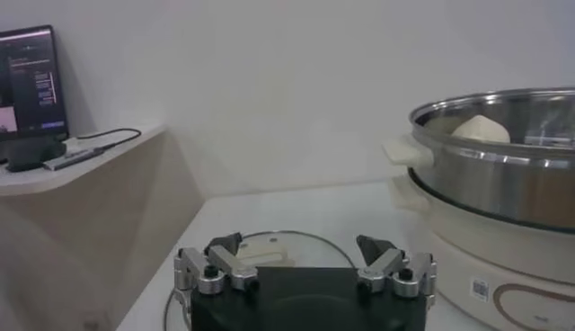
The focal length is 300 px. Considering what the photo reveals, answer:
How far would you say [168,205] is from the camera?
0.803 meters

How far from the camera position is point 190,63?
2.262ft

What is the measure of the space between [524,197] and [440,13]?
51.4 cm

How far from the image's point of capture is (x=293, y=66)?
2.201 feet

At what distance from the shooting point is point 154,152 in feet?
2.498

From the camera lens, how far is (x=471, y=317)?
34.5 cm

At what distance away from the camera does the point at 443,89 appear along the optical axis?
0.659 meters

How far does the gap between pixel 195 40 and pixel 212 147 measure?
9.83 inches

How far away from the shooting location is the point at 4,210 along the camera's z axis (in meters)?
0.856

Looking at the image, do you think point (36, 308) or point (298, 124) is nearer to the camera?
point (298, 124)

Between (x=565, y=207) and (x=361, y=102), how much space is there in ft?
1.581

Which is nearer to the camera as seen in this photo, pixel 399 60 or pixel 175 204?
pixel 399 60

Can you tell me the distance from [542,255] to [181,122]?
70.7 centimetres

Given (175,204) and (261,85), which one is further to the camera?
(175,204)

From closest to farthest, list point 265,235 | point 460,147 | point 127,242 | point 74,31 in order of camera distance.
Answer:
point 460,147 < point 265,235 < point 74,31 < point 127,242

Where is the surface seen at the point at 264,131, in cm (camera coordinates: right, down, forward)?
(-5.6, -9.3, 72.0)

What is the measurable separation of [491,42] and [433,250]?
511 mm

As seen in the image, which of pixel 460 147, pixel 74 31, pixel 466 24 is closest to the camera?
pixel 460 147

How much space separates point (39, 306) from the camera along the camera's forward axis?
95.6cm

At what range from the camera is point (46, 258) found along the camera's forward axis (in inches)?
35.18

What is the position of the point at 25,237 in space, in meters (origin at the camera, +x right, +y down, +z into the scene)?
(-0.782, 0.198, 0.876)

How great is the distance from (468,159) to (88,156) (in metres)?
0.535

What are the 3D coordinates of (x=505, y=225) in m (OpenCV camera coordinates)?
(0.200, 0.050, 0.269)
